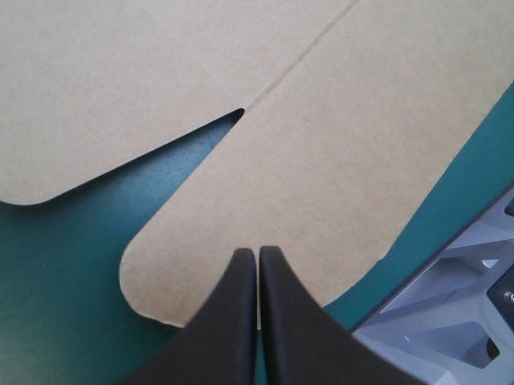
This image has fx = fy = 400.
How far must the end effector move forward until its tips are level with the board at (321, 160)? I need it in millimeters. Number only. 94
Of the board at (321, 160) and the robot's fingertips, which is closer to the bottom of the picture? the robot's fingertips
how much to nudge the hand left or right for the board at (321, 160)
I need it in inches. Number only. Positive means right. 1.4
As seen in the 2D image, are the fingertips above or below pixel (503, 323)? above
